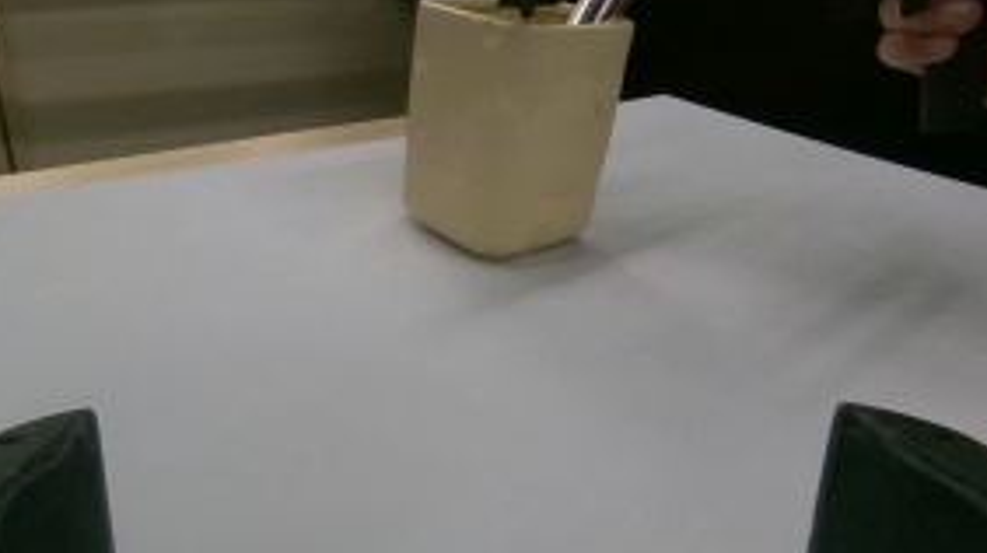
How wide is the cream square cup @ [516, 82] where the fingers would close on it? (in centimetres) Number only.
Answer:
9.8
